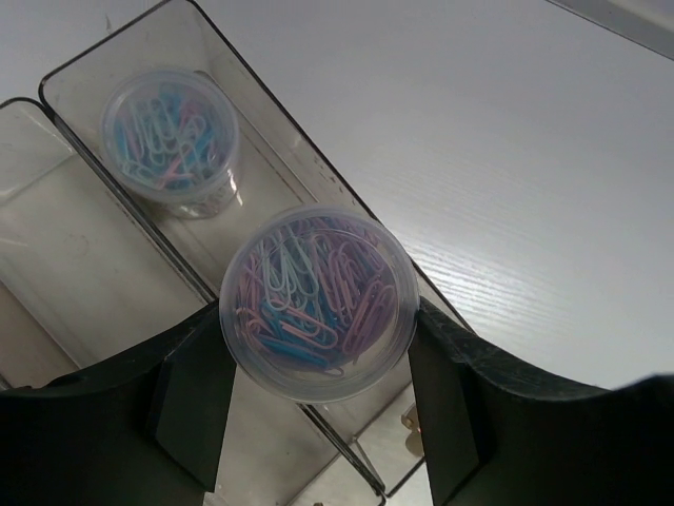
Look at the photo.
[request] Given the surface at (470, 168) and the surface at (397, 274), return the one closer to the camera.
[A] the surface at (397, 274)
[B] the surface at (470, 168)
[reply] [A] the surface at (397, 274)
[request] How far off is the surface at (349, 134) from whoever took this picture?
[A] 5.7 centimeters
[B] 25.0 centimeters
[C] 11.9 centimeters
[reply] [B] 25.0 centimeters
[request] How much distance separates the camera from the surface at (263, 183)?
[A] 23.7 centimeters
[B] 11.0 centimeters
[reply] [A] 23.7 centimeters
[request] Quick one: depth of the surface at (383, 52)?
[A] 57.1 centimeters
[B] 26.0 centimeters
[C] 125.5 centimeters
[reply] [B] 26.0 centimeters
